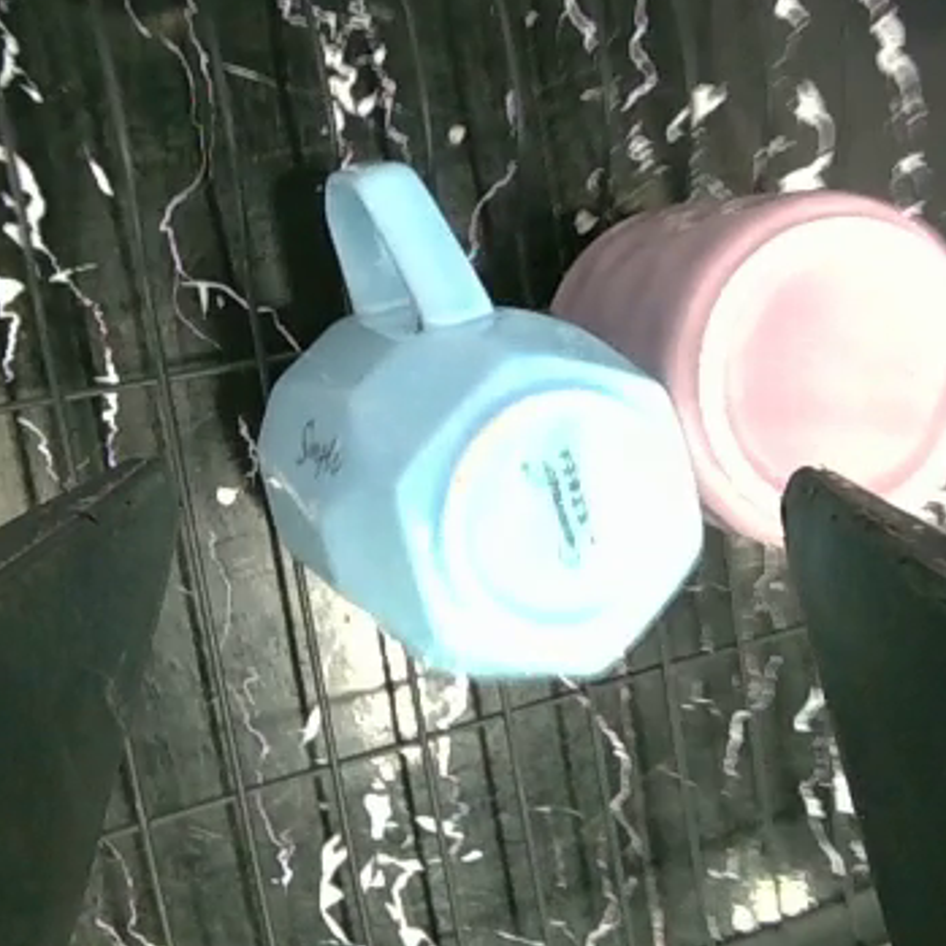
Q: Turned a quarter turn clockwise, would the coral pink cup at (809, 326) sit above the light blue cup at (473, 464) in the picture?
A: no
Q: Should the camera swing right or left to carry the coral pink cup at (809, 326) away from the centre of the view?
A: left
